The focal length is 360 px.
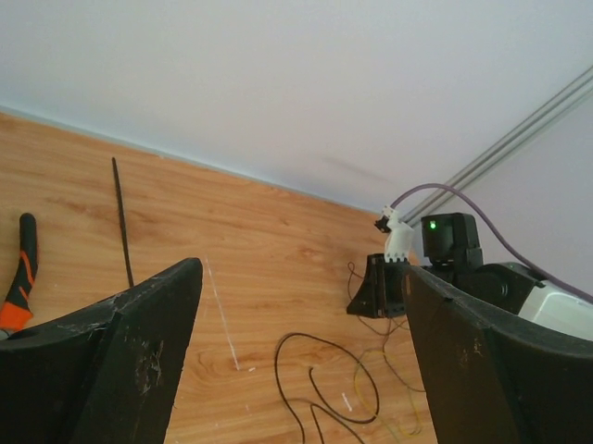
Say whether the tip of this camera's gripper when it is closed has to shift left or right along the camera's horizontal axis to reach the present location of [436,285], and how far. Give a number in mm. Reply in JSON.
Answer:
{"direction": "right", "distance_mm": 44}

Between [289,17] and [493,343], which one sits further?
[289,17]

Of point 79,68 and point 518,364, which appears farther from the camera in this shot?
point 79,68

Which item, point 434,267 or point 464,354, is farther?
point 434,267

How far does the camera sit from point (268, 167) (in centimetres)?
71.3

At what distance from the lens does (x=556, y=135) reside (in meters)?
0.77

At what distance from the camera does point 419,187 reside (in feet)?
2.70

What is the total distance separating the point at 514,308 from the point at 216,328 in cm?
35.8

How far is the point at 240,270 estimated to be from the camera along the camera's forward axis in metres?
0.55

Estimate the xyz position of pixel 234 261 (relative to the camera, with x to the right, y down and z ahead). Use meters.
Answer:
(-0.103, 0.055, 0.553)

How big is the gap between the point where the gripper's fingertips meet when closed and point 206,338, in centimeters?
34.6

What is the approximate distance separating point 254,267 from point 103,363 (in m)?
0.49

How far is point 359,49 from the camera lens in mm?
559

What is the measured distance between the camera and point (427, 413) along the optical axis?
601 millimetres

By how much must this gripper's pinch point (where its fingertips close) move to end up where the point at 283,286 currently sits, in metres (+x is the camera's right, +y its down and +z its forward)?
(-0.030, 0.079, 0.431)

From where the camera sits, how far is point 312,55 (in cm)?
54.7

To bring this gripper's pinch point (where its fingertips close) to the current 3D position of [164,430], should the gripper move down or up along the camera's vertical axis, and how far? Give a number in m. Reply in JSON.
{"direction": "down", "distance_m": 0.047}

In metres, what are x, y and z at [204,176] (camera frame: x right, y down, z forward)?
(-0.169, -0.085, 0.626)

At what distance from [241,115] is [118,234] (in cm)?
27.4

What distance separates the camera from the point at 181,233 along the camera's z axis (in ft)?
1.72

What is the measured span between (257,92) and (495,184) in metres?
0.61

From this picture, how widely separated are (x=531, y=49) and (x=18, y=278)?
33.16 inches

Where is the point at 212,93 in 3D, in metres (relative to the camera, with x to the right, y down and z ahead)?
(-0.138, -0.202, 0.554)

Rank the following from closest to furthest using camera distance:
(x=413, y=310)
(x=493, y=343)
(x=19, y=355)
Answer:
1. (x=19, y=355)
2. (x=493, y=343)
3. (x=413, y=310)

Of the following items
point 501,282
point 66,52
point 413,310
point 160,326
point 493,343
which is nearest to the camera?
point 493,343

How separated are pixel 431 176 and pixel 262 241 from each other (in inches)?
19.35

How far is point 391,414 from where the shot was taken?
55.1cm
